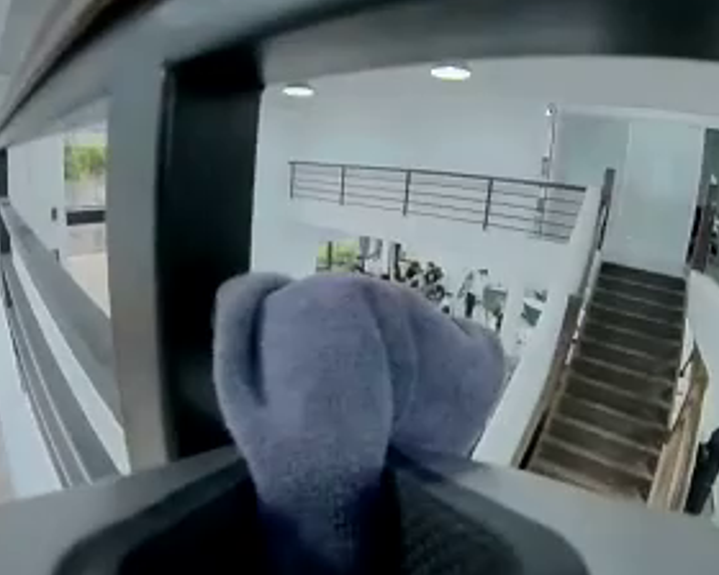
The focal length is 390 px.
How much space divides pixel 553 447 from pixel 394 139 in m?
5.614

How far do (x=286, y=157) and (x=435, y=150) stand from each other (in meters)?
3.420

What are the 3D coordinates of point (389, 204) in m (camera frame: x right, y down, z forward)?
(0.560, -1.543, 7.074)

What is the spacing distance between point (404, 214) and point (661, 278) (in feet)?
13.600

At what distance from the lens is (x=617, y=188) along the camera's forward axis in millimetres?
6063

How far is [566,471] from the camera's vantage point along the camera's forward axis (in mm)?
3437

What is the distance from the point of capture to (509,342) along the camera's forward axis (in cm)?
610.3

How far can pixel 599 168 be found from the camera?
6.199 meters

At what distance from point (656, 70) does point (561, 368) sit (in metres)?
3.985

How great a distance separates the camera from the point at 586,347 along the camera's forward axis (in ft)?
13.895

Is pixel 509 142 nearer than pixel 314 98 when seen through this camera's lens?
Yes

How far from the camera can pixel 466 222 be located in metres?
6.216

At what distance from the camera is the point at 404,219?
685.9 centimetres

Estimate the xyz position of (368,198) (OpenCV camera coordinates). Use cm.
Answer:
(18.6, -170.4, 733.1)

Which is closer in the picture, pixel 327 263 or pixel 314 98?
pixel 314 98

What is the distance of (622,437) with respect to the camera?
3455 mm

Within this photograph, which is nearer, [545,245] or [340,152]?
[545,245]
